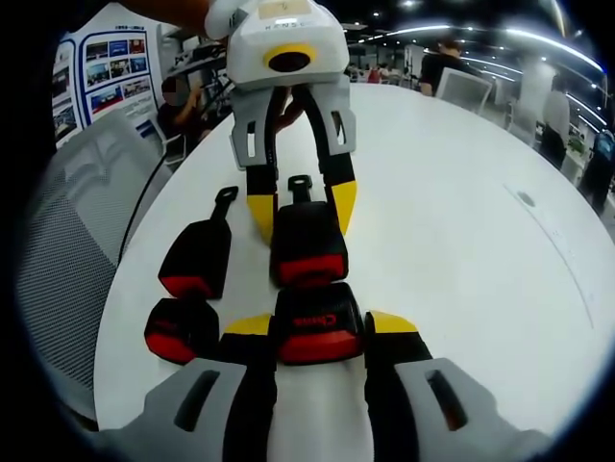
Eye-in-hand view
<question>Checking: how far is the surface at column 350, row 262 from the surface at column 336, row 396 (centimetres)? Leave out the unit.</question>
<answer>9.9</answer>
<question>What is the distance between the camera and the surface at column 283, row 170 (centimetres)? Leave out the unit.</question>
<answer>27.0</answer>
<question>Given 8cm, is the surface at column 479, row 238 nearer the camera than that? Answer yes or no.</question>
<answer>no</answer>
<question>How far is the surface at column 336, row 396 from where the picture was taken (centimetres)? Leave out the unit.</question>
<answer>8.8</answer>
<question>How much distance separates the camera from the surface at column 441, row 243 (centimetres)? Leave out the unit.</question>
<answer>15.8</answer>
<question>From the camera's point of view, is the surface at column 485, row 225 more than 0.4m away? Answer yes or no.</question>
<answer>no</answer>
